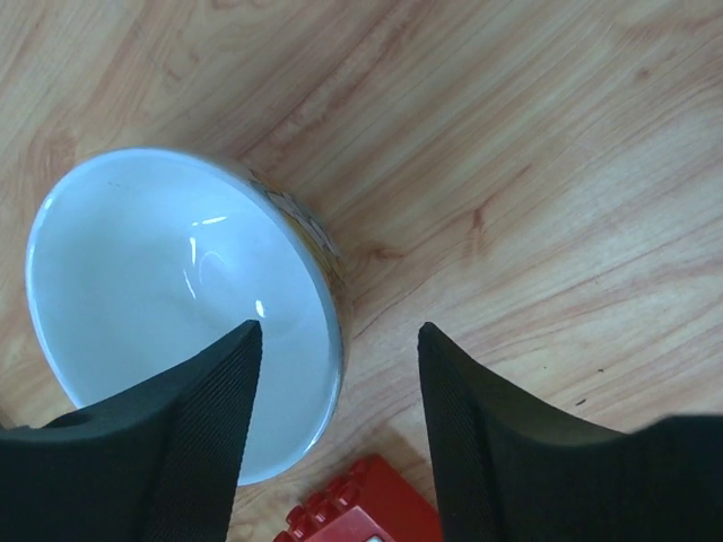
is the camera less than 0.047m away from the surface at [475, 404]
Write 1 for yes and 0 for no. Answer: 0
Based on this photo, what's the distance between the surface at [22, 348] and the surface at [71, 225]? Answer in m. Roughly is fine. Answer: Roughly 0.16m.
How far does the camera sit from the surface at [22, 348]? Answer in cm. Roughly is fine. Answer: Approximately 27cm.
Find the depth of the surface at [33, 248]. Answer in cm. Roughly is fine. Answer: 16cm.
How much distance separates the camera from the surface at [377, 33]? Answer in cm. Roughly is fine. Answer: Approximately 17cm.
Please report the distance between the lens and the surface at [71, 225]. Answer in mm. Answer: Maybe 161mm.
